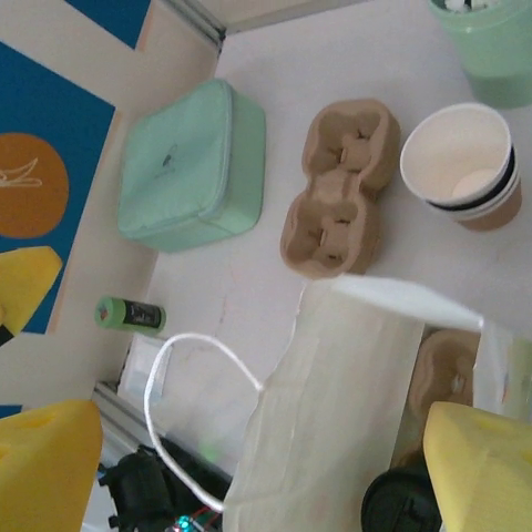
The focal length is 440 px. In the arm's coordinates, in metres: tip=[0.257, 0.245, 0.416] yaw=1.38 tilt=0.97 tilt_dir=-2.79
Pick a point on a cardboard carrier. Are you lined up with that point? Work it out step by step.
Cardboard carrier: at (447, 367)
Going straight down, the gripper lands at: (526, 410)
Gap right in the picture ≈ -0.060 m
Gap up in the picture ≈ 0.041 m
Picture right, in the arm's axes = (cos(yaw), sin(yaw)) = (cos(1.38), sin(1.38)) = (0.190, 0.982)
Picture up, in the arm's axes = (-sin(yaw), cos(yaw)) = (-0.982, 0.190)
Move = gap right × picture right + gap up × picture up = -0.060 × (0.190, 0.982) + 0.041 × (-0.982, 0.190) = (-0.052, -0.051) m
Goal = tip + move = (0.257, 0.245) + (-0.052, -0.051) = (0.205, 0.194) m
Length of the move = √((-0.052)² + (-0.051)²) = 0.073 m
Lined up (within 0.02 m)? 0.073 ≥ 0.02, so no
